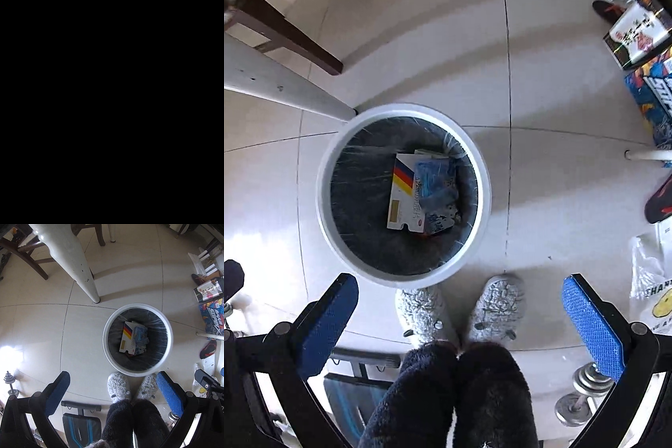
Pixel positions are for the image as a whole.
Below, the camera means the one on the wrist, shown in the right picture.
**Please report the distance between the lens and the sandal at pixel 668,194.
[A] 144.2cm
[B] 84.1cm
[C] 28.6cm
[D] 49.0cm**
[D]

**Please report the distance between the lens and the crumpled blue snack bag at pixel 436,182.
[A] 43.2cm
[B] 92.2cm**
[A]

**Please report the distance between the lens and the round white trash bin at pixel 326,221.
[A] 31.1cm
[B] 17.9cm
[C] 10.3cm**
[A]

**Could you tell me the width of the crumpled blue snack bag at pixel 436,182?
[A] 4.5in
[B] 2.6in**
[B]

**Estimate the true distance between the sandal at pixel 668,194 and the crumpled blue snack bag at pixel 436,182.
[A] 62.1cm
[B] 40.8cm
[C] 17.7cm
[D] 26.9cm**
[A]

